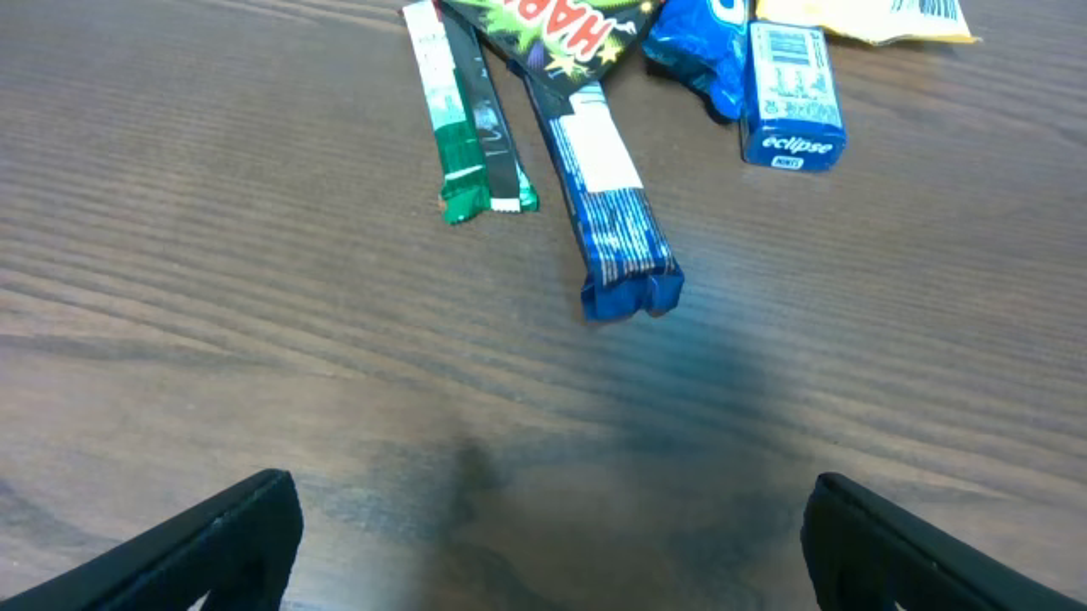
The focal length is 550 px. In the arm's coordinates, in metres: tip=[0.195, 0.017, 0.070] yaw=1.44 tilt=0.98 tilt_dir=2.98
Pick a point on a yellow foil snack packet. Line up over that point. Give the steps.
Yellow foil snack packet: at (855, 24)
Where the gripper would land: (528, 552)
Gap right in the image ~ 0.160 m
Gap up in the image ~ 0.245 m
Image right, in the arm's axes = (cos(yaw), sin(yaw)) = (cos(1.44), sin(1.44)) = (0.130, 0.991)
Image up, in the arm's axes = (-sin(yaw), cos(yaw)) = (-0.991, 0.130)
Move = gap right * image right + gap up * image up = 0.160 * (0.130, 0.991) + 0.245 * (-0.991, 0.130) = (-0.222, 0.190) m
New position = tip + move = (0.195, 0.017) + (-0.222, 0.190) = (-0.027, 0.207) m
Distance to move = sqrt((-0.222)**2 + 0.190**2) = 0.292 m
Lined up before moving (within 0.02 m)? 0.292 >= 0.02, so no
